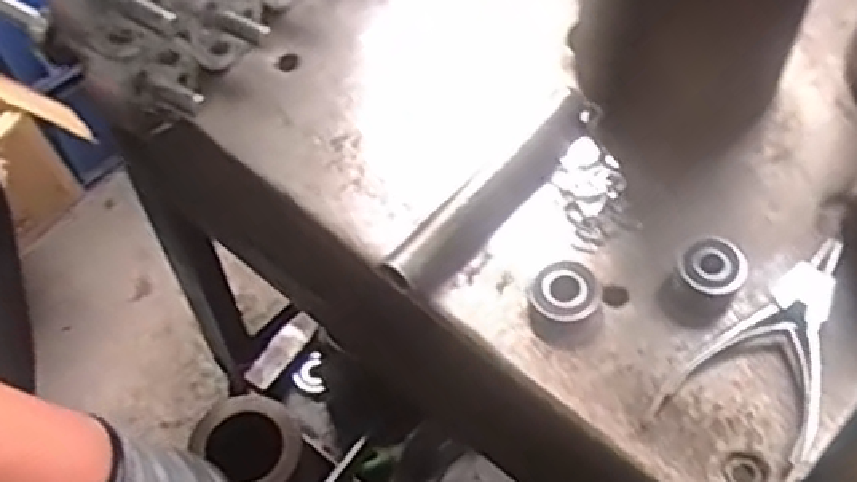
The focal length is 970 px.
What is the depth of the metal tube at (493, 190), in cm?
48.4
